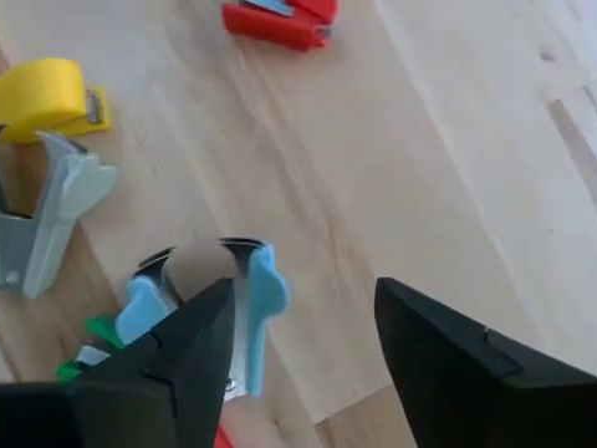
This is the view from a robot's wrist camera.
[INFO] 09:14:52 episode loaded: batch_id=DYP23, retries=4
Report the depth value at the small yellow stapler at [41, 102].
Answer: 0.120m.
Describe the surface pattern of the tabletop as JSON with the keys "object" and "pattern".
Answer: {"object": "tabletop", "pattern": "wood grain"}
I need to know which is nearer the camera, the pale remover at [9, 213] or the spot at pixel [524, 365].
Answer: The spot at pixel [524, 365].
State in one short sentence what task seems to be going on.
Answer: A gripper seems to be reaching in to pick up small office items from a table.
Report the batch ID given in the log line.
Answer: DYP23
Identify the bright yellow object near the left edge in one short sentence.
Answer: It is a small yellow stapler.
